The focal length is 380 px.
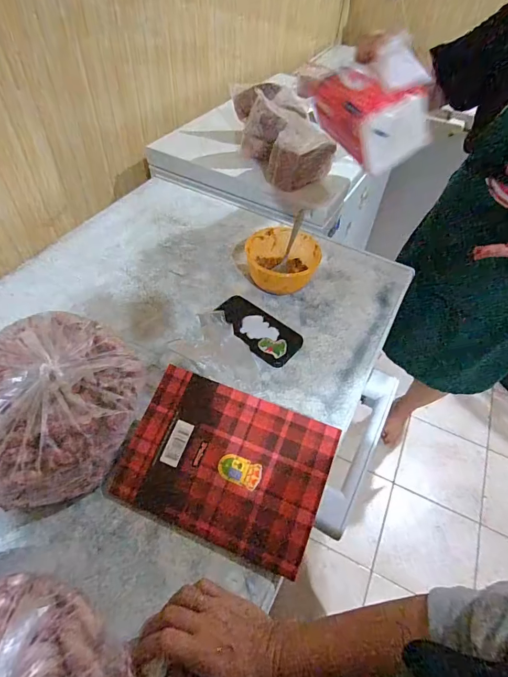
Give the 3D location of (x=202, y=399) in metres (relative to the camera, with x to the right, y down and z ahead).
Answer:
(-0.068, 0.079, 0.498)

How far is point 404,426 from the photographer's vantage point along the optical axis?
1.454 meters

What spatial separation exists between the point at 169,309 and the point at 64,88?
22.86 inches

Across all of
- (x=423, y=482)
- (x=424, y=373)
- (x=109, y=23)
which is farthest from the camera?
(x=423, y=482)

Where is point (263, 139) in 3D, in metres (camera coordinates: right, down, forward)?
(0.024, -0.495, 0.944)

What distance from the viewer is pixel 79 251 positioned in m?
0.746

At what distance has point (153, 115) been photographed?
42.97 inches

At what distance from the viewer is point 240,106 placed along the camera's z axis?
1.022m

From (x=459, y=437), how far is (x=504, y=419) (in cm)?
22.4

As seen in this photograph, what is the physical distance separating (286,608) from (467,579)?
1.828 ft

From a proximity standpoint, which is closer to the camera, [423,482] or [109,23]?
[109,23]

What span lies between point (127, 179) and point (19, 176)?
1.399 ft

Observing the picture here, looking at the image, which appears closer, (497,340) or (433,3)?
(497,340)

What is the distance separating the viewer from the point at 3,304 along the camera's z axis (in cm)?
65.9

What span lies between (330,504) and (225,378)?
8.79 inches

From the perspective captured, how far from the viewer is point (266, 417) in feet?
1.594

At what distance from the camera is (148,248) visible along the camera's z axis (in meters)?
0.779

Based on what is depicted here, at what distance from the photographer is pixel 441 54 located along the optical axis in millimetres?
779

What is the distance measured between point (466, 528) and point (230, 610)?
1.156 m

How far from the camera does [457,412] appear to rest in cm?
151.5

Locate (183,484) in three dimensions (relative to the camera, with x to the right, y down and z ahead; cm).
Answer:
(-8.6, 17.9, 46.7)

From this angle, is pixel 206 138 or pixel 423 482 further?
pixel 423 482

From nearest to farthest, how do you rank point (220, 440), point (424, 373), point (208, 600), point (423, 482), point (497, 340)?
point (208, 600) < point (220, 440) < point (497, 340) < point (424, 373) < point (423, 482)
